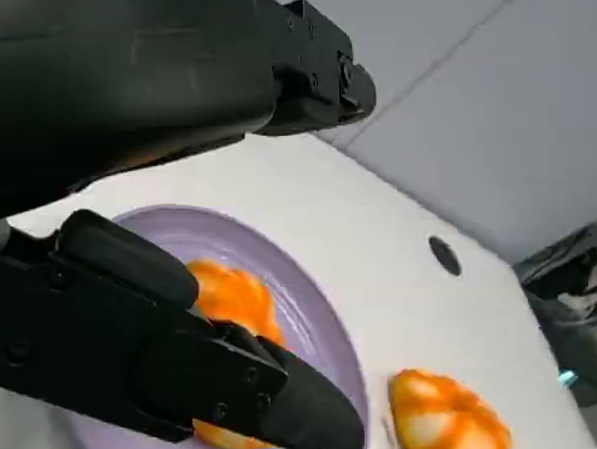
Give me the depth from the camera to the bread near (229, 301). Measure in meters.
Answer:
Roughly 0.256 m
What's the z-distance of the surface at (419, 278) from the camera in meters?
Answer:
Roughly 0.519 m
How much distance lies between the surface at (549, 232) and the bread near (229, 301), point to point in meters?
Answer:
Roughly 0.590 m
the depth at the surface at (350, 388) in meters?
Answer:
Roughly 0.318 m
